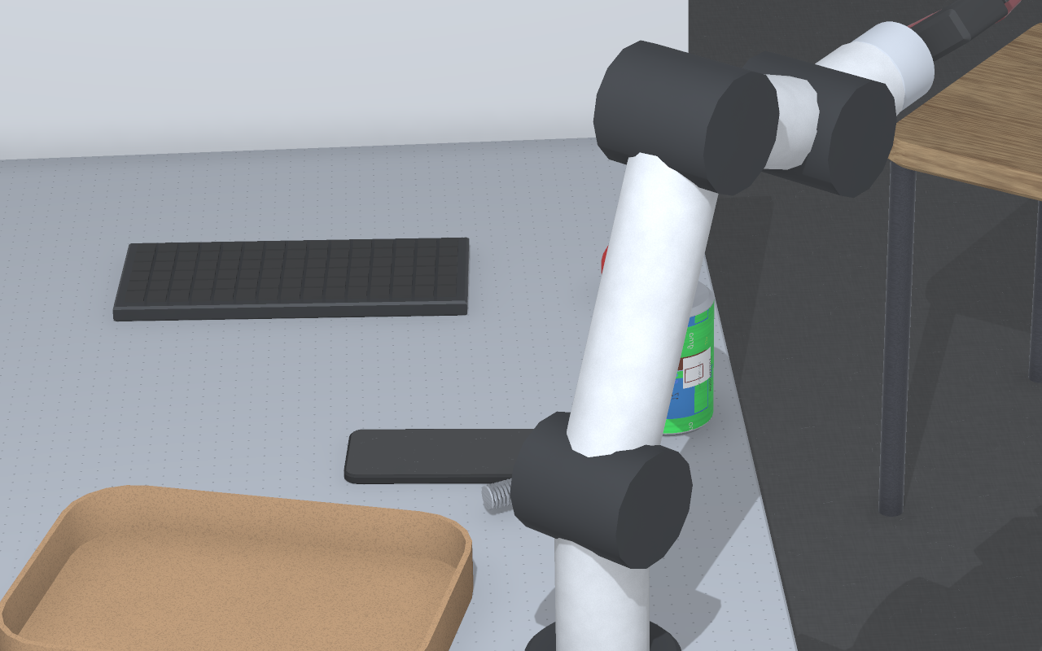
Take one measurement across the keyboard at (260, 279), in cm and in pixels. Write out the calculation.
True span ≈ 30.1 cm
Endpoints: (120, 282), (468, 276)
Apparent span = √((468 − 120)² + (282 − 276)²) = 348 px
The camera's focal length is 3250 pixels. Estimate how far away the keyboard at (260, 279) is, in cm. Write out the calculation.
Distance = focal length × true span / apparent span = 3250 × 30.1 / 348 = 281.1 cm
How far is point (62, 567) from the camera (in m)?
2.401
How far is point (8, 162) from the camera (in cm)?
307.5
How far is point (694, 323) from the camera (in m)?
2.527
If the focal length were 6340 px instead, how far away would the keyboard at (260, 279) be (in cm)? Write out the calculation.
Distance = focal length × true span / apparent span = 6340 × 30.1 / 348 = 548.4 cm
